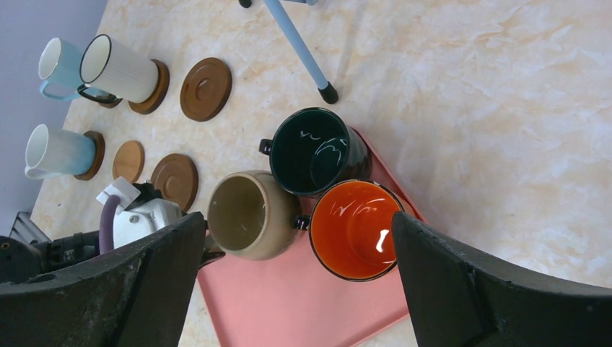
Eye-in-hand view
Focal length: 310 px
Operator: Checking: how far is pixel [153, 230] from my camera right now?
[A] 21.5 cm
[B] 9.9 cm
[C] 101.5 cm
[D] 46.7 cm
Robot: A
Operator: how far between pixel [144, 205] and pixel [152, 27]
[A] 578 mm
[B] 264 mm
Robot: A
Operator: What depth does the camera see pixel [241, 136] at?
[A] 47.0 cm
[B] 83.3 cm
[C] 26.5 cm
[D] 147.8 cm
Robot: A
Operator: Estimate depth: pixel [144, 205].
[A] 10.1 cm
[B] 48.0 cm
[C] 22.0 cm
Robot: C
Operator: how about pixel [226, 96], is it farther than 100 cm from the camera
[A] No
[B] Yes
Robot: A
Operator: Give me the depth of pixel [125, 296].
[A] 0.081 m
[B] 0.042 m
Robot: A
